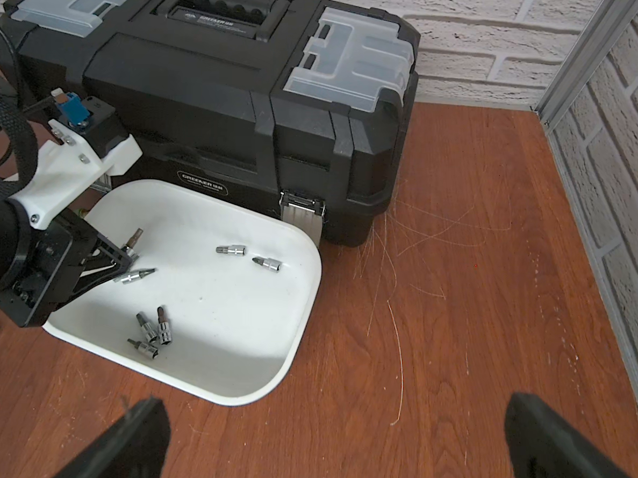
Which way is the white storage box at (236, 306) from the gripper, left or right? Left.
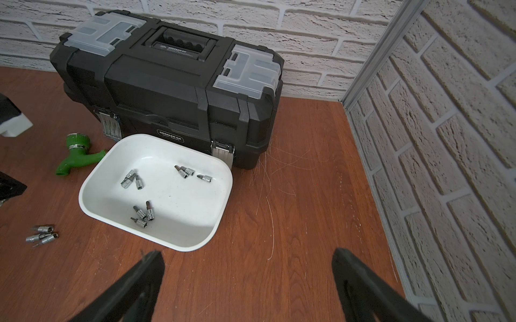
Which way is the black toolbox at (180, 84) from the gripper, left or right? Left.
